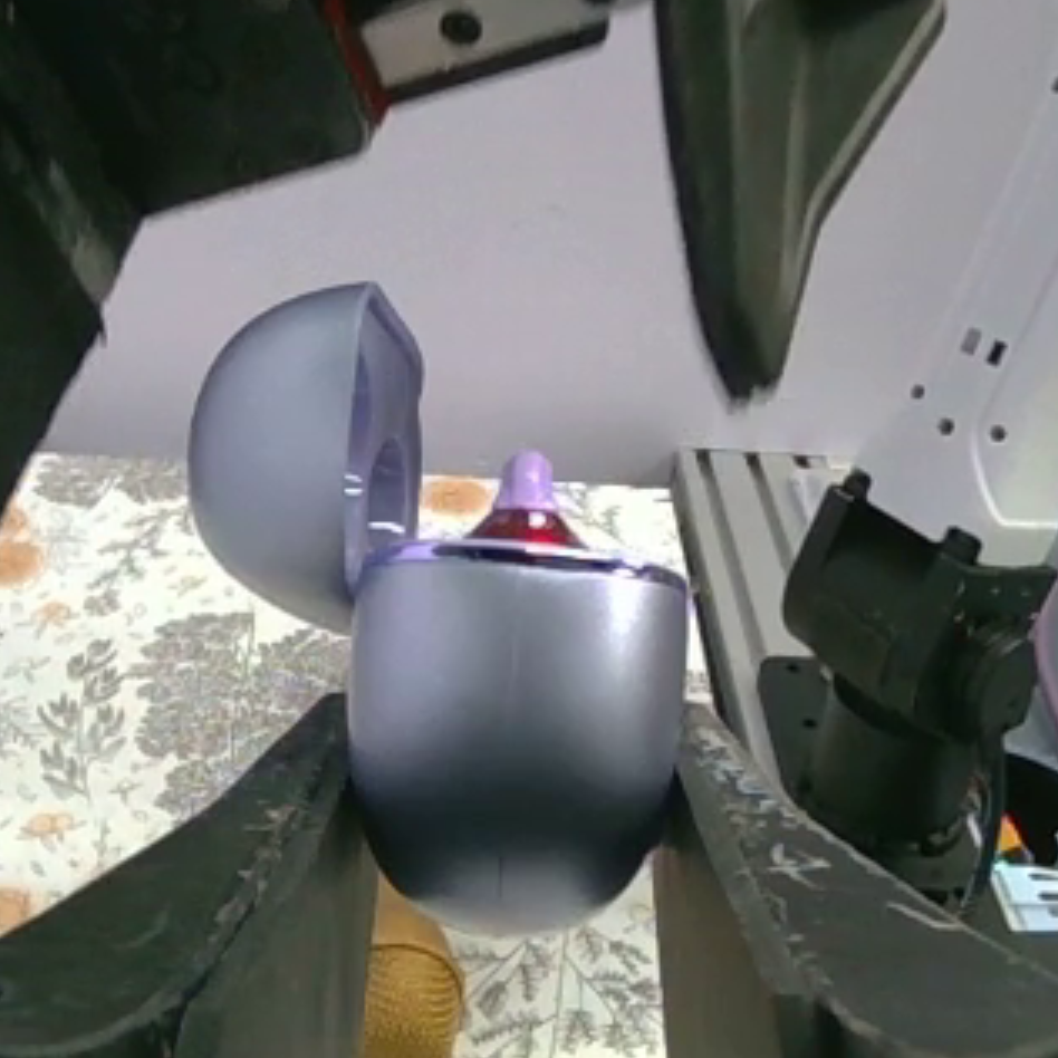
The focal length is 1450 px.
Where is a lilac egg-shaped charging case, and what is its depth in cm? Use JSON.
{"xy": [510, 634], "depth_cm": 10.6}
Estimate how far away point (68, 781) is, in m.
0.584
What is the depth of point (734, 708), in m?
0.660
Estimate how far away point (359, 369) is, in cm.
11.4
